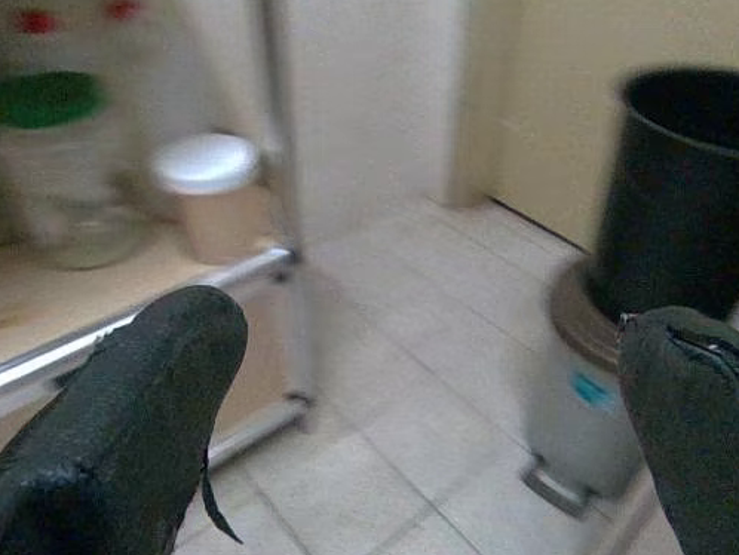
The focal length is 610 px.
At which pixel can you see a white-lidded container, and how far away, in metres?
(211, 190), 0.669 metres

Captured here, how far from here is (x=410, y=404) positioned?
39.88 inches

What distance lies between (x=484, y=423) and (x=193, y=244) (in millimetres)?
557

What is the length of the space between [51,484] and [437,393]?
100.0 cm

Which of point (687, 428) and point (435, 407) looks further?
point (435, 407)

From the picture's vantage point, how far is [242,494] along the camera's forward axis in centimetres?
89.0

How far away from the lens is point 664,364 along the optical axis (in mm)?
84

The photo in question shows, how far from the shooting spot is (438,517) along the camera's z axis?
87.1 cm

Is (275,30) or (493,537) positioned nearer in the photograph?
(275,30)

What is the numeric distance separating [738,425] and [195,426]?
6.9cm

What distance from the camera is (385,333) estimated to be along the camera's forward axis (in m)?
1.14

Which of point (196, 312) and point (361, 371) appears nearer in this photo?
point (196, 312)

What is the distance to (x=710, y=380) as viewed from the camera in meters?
0.07

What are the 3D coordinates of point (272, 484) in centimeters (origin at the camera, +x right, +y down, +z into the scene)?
(-14.6, 31.2, 90.3)

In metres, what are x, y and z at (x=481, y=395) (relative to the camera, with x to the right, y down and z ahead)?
(0.192, 0.204, 1.027)

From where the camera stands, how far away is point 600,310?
0.77 meters

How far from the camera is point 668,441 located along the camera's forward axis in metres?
0.08

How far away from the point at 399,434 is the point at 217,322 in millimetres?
917
